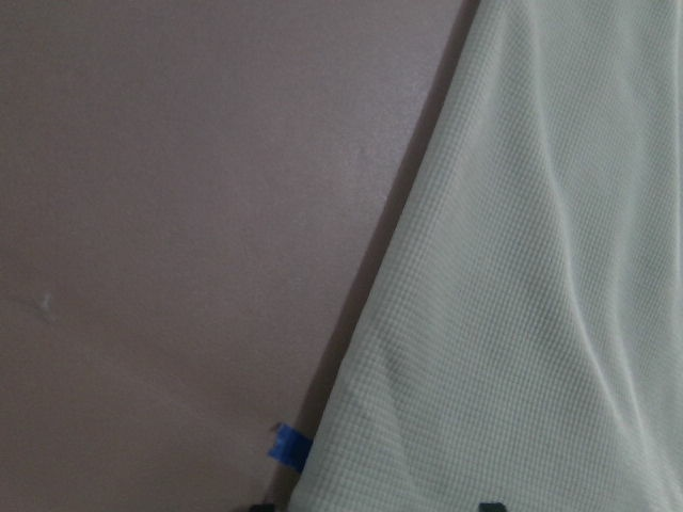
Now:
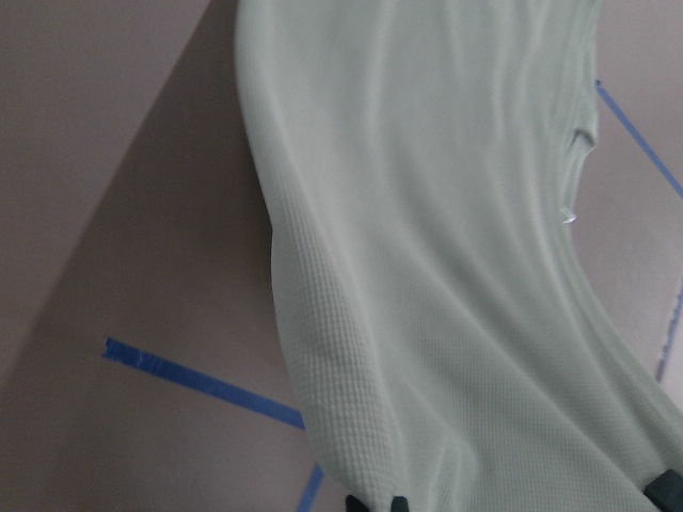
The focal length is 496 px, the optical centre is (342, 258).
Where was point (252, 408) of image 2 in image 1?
out of view
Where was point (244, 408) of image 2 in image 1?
out of view
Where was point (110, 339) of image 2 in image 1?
[282, 425]
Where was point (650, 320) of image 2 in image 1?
out of view
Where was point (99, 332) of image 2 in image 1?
[267, 410]
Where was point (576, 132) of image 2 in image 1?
out of view
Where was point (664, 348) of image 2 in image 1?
out of view
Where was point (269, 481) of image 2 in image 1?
out of view
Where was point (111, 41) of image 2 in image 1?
out of view
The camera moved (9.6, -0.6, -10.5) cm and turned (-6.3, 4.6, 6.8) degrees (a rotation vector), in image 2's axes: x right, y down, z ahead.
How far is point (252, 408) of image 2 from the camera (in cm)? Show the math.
Match in image 1: out of view, so can't triangulate
Depth by eye ≈ 29.9 cm
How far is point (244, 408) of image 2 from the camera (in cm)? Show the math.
Match in image 1: out of view, so can't triangulate
Depth by eye ≈ 29.7 cm
